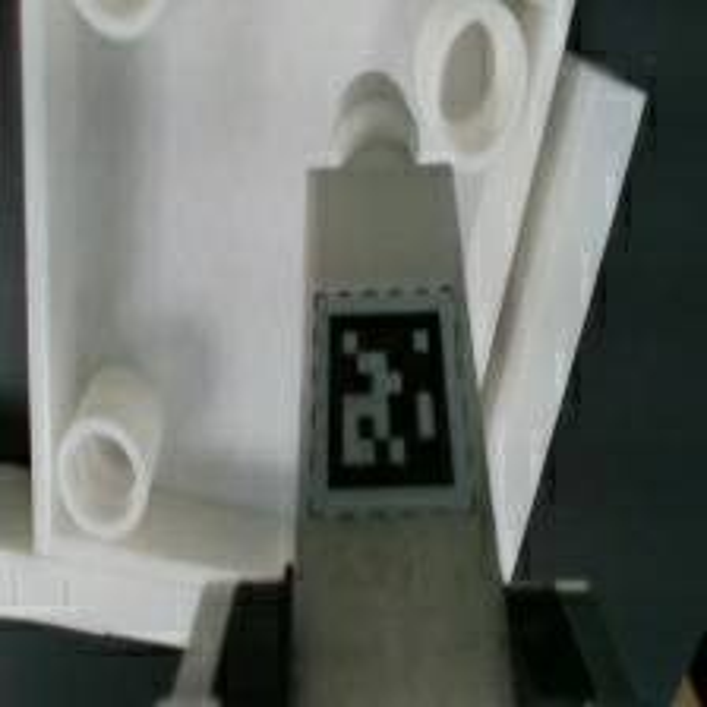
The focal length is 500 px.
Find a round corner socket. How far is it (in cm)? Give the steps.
Pixel: (475, 137)
Opposite edges: (418, 86), (525, 86)
Span in pixels = 525 - 418 = 107 px
Physical span ≈ 3.8 cm
Depth = focal length · physical span / span in pixels = 500 · 3.8 / 107 = 17.8 cm
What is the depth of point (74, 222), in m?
0.192
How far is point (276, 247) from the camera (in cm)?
20.2
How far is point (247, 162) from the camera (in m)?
0.192
